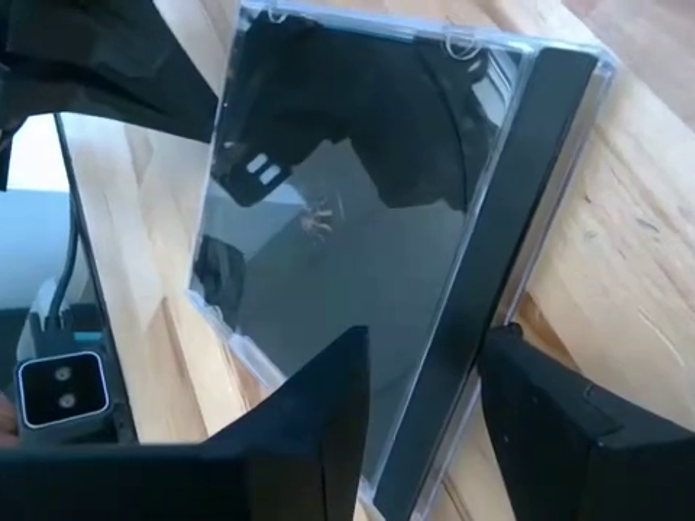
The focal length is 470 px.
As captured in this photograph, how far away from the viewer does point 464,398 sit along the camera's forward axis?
0.12 meters

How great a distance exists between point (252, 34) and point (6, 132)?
100 mm

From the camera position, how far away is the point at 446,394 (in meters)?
0.12

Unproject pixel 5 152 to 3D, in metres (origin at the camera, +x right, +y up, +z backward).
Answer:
(-0.144, 0.045, -0.207)

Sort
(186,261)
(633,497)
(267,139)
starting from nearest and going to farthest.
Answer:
1. (633,497)
2. (267,139)
3. (186,261)

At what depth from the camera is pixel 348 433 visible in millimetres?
76

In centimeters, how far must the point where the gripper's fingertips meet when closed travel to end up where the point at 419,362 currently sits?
2.1

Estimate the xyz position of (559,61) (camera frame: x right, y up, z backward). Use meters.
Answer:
(0.045, 0.042, -0.095)

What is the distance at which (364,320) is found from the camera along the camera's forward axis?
0.14m

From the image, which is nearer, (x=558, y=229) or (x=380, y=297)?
(x=558, y=229)

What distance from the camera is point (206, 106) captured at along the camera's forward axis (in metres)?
0.19

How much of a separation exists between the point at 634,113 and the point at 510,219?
0.03 meters

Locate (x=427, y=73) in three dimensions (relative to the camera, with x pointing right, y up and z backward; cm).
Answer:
(2.1, 5.0, -12.2)

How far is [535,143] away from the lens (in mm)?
101

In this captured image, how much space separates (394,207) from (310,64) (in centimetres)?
6.3

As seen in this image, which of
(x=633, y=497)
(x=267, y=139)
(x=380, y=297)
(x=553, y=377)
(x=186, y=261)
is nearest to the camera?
(x=633, y=497)

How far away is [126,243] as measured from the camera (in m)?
0.32

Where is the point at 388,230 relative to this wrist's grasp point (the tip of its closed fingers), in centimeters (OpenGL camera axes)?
(-0.6, 2.7, -2.7)

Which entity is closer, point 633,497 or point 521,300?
point 633,497

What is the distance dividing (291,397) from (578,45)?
0.292 ft

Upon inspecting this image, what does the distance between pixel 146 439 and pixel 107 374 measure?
0.182 ft

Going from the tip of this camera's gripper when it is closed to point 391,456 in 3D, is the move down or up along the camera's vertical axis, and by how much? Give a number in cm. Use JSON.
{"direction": "down", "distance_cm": 3.8}

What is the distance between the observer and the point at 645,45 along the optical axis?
8.5 cm

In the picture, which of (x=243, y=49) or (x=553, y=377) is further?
(x=243, y=49)

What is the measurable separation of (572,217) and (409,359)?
5.8 centimetres

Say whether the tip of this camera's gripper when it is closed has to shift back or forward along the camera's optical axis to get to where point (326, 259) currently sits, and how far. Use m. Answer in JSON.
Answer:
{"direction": "forward", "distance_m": 0.048}

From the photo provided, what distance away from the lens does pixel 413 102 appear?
12.7 cm
